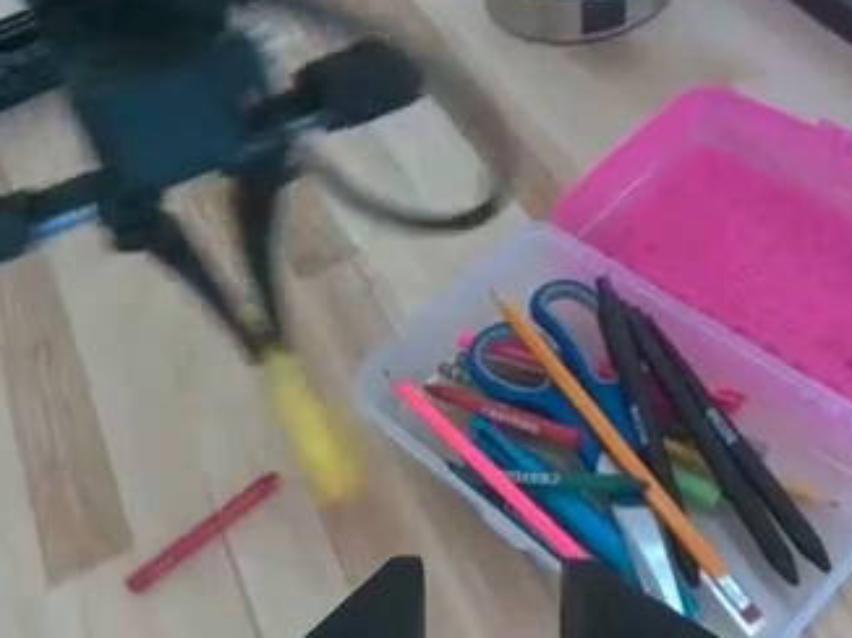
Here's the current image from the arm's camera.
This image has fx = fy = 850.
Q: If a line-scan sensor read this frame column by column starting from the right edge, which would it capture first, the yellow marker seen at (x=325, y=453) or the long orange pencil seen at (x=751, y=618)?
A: The long orange pencil
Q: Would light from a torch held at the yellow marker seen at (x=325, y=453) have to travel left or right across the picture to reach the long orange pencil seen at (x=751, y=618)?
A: Right
